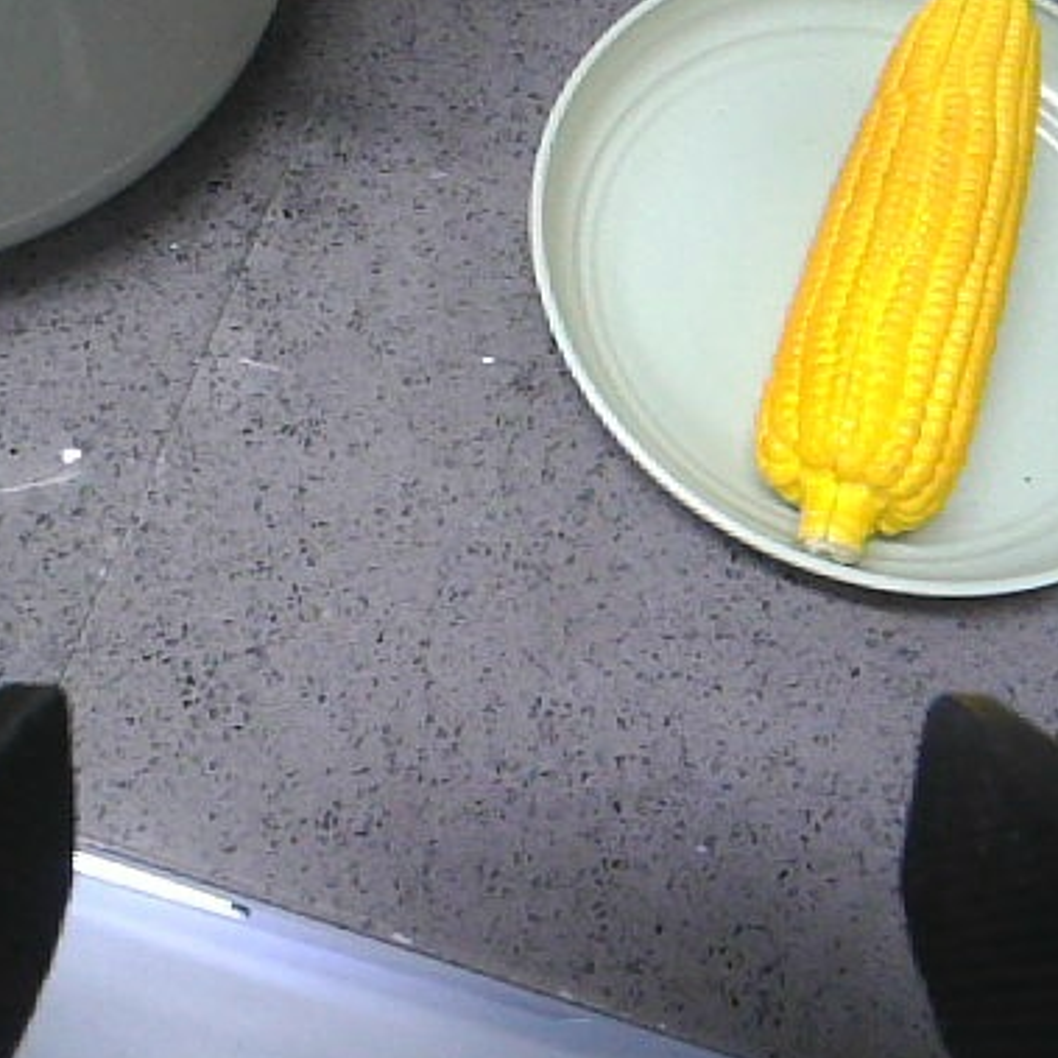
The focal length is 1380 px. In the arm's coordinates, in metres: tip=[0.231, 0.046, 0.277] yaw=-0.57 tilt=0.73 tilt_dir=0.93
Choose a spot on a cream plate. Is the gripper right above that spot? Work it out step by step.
Cream plate: pixel (702, 127)
Spot straight below the gripper: (421, 901)
Error right in the image ≈ 0.073 m
Error up in the image ≈ 0.212 m
Image right, in the arm's axes = (cos(yaw), sin(yaw)) = (cos(-0.57), sin(-0.57)) = (0.842, -0.540)
Image up, in the arm's axes = (-sin(yaw), cos(yaw)) = (0.540, 0.842)
Move = error right × image right + error up × image up = 0.073 × (0.842, -0.540) + 0.212 × (0.540, 0.842) = (0.176, 0.139) m
Target = tip + move = (0.231, 0.046) + (0.176, 0.139) = (0.407, 0.185) m
Distance to move = √(0.176² + 0.139²) = 0.224 m
Lined up (within 0.02 m)? 0.224 ≥ 0.02, so no
